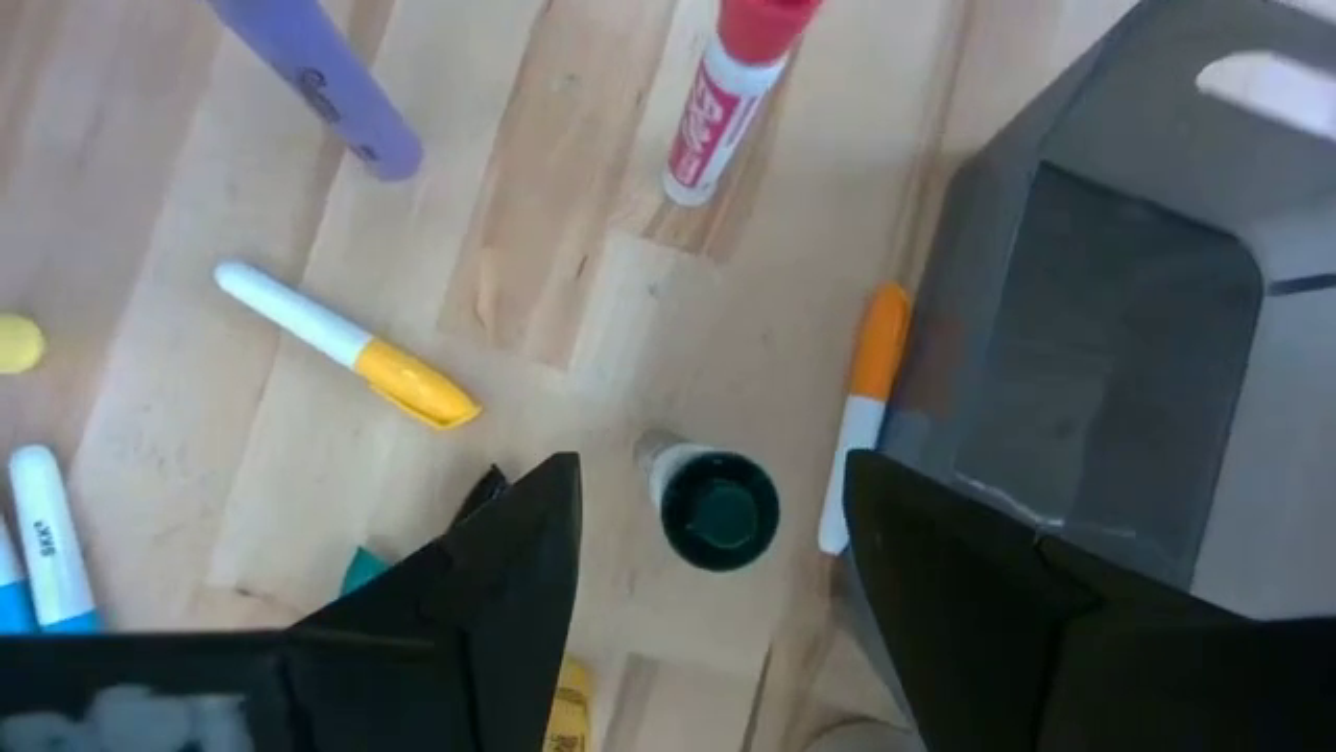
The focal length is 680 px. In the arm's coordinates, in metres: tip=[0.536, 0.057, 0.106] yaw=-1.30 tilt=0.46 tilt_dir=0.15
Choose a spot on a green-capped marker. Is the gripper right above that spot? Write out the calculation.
Green-capped marker: at (723, 512)
Spot straight below the gripper: (730, 489)
Gap right in the picture ~ -0.002 m
Gap up in the picture ~ -0.004 m
Picture right, in the arm's axes = (cos(yaw), sin(yaw)) = (cos(-1.30), sin(-1.30)) = (0.267, -0.964)
Picture up, in the arm's axes = (-sin(yaw), cos(yaw)) = (0.964, 0.267)
Move = gap right * picture right + gap up * picture up = -0.002 * (0.267, -0.964) + (-0.004) * (0.964, 0.267) = (-0.004, 0.001) m
Goal = tip + move = (0.536, 0.057) + (-0.004, 0.001) = (0.532, 0.058) m
Length of the move = sqrt((-0.004)**2 + 0.001**2) = 0.004 m
Lined up (within 0.02 m)? 0.004 < 0.02, so yes
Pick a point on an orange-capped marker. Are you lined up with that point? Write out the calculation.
Orange-capped marker: at (867, 408)
Spot straight below the gripper: (730, 489)
Gap right in the picture ~ 0.060 m
Gap up in the picture ~ 0.018 m
Picture right, in the arm's axes = (cos(yaw), sin(yaw)) = (cos(-1.30), sin(-1.30)) = (0.267, -0.964)
Picture up, in the arm's axes = (-sin(yaw), cos(yaw)) = (0.964, 0.267)
Move = gap right * picture right + gap up * picture up = 0.060 * (0.267, -0.964) + 0.018 * (0.964, 0.267) = (0.033, -0.053) m
Goal = tip + move = (0.536, 0.057) + (0.033, -0.053) = (0.569, 0.004) m
Length of the move = sqrt(0.033**2 + (-0.053)**2) = 0.062 m
Lined up (within 0.02 m)? 0.062 >= 0.02, so no
